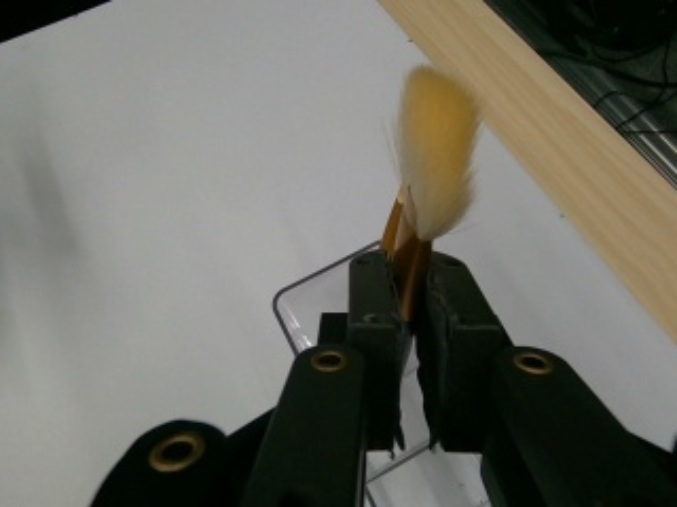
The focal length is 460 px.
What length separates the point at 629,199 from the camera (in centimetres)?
35.1

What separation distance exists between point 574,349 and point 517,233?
86mm

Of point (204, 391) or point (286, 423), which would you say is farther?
point (204, 391)

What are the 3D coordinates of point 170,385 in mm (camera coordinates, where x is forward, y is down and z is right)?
(293, 83, -105)

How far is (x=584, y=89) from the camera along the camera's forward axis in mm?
1474

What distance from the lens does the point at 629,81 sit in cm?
147.4

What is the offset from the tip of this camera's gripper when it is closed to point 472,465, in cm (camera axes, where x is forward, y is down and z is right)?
(14.2, 11.3, 6.2)

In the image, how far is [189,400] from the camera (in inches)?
11.32

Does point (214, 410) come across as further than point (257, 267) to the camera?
No

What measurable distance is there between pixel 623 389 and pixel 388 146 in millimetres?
228

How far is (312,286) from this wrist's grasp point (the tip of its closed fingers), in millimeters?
92

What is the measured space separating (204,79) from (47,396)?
10.69 inches

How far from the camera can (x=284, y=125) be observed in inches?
14.62

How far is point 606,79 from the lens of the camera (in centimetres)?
148.5

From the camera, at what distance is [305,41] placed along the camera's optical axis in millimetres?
408

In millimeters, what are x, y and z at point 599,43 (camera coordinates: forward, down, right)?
(1457, -688, 853)

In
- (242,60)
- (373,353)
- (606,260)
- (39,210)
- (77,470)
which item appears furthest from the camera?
(242,60)

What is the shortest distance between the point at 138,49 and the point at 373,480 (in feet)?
1.335

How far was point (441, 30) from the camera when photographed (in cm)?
43.4

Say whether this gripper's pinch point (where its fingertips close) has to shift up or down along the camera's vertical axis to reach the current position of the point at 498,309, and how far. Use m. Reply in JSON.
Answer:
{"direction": "down", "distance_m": 0.030}

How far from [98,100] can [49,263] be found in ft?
0.498

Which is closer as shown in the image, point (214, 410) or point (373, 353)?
point (373, 353)

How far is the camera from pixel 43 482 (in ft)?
0.909

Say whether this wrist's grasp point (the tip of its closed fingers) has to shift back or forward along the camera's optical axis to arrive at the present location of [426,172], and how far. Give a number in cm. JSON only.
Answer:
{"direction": "back", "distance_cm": 3.0}

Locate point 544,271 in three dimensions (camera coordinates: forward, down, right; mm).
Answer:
(304, 12, 139)

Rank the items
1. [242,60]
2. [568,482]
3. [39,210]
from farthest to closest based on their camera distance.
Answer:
[242,60] > [39,210] > [568,482]

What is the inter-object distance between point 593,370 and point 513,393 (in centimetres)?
25.5
